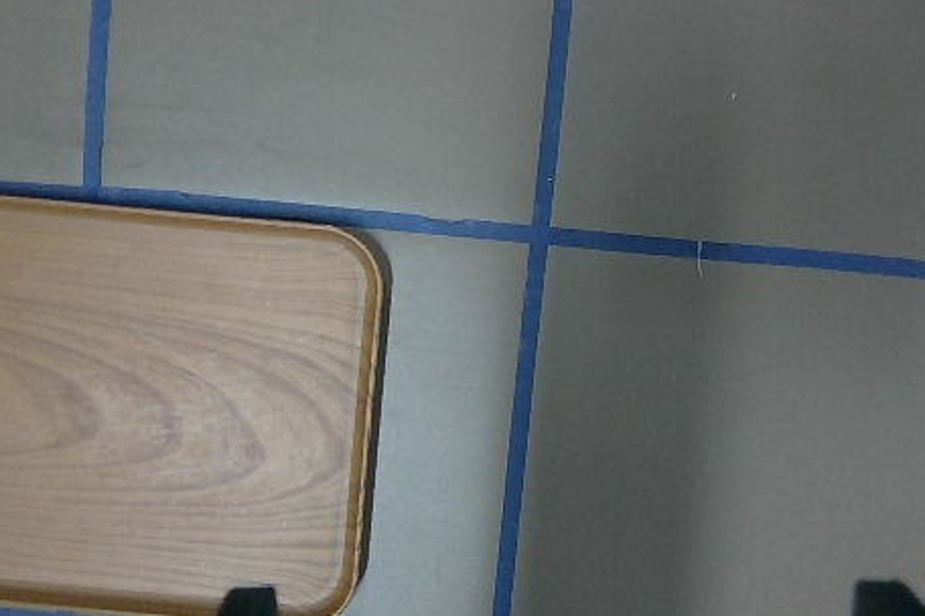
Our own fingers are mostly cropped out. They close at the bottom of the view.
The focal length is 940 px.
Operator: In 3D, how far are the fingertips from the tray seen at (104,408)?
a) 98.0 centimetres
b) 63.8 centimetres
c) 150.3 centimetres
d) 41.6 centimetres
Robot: d
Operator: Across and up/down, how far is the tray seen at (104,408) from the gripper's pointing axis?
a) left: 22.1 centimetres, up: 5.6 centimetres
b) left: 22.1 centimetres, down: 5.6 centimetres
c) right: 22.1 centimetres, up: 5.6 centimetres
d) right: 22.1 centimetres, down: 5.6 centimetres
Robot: b
